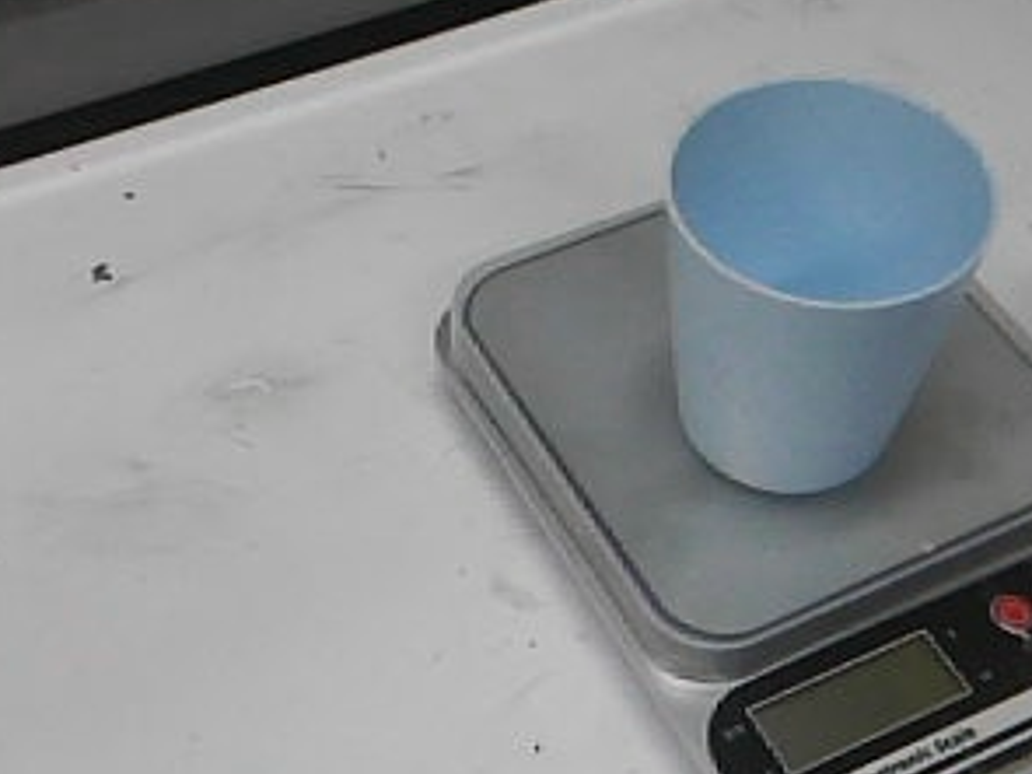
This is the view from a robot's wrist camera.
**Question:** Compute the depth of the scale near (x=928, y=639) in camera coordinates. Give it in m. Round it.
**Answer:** In camera coordinates, the scale near (x=928, y=639) has a depth of 0.43 m.

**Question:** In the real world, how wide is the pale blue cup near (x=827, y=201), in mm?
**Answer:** The estimated width of the pale blue cup near (x=827, y=201) is 67 mm.

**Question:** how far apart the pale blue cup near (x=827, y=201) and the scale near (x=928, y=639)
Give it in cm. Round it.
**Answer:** Measured in 3D, the distance from the pale blue cup near (x=827, y=201) to the scale near (x=928, y=639) is 11 cm.

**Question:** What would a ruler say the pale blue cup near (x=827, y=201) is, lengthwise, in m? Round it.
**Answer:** The span of the pale blue cup near (x=827, y=201) along its longest direction is 0.10 m.

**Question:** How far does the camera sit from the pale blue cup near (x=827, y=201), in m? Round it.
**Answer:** The camera sees the pale blue cup near (x=827, y=201) at a depth of 0.43 m.

